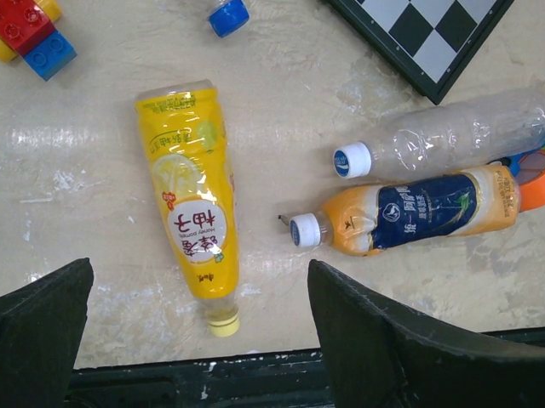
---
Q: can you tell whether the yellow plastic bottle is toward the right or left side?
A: left
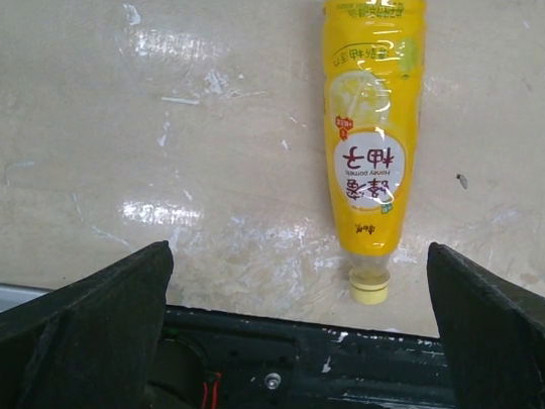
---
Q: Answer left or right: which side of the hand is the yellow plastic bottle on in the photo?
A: right
